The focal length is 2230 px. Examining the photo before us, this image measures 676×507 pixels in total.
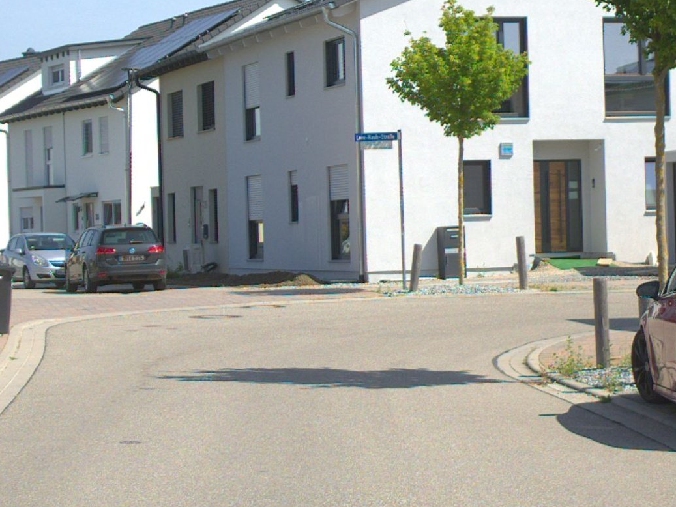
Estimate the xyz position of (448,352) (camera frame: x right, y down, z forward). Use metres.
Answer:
(1.28, 1.15, 25.96)

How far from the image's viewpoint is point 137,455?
14802 mm

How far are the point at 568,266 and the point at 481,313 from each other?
1443 cm

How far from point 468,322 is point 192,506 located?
2028cm

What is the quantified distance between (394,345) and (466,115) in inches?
560

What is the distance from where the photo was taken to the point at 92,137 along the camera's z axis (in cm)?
7801

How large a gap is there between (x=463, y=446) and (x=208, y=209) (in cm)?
4769

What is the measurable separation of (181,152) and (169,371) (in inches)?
1698

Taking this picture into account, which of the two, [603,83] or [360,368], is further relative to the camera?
[603,83]

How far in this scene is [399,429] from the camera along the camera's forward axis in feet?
55.1

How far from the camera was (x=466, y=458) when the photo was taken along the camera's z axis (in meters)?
14.7

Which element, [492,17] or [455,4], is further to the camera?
[455,4]

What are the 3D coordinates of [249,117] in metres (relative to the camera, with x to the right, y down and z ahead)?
(-2.33, -3.54, 58.48)

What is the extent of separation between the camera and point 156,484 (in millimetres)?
13186

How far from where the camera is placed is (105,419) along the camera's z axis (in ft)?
57.0

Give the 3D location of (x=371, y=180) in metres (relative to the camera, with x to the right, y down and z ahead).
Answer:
(0.73, -1.58, 48.63)

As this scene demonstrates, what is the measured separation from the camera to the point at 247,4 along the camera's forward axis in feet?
257

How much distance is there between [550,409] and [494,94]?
21.7 m

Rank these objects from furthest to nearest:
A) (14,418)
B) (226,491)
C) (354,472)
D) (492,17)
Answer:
1. (492,17)
2. (14,418)
3. (354,472)
4. (226,491)

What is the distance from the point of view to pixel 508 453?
595 inches

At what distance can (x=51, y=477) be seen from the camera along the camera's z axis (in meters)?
13.5

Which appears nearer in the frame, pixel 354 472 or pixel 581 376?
pixel 354 472

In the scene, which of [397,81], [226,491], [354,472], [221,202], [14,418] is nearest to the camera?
[226,491]
